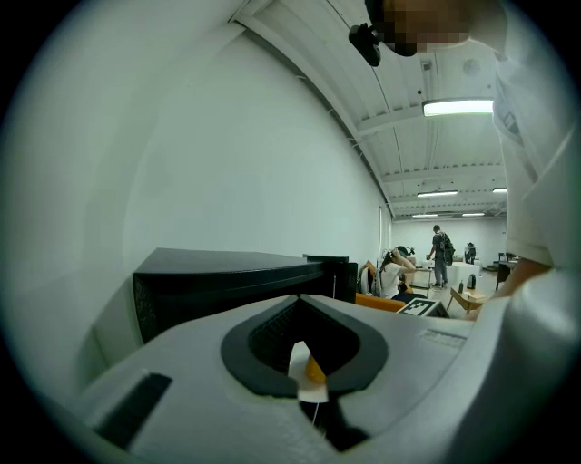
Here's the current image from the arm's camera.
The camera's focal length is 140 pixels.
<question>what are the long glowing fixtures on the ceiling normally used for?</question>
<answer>lighting up the room</answer>
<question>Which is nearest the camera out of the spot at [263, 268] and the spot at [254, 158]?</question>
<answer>the spot at [263, 268]</answer>
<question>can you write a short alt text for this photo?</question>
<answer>a fisheye view past a dark gripper into a white-walled room with several people in it.</answer>
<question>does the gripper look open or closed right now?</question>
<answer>at least partly open</answer>
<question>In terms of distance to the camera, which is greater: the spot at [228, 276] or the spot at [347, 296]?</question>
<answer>the spot at [347, 296]</answer>
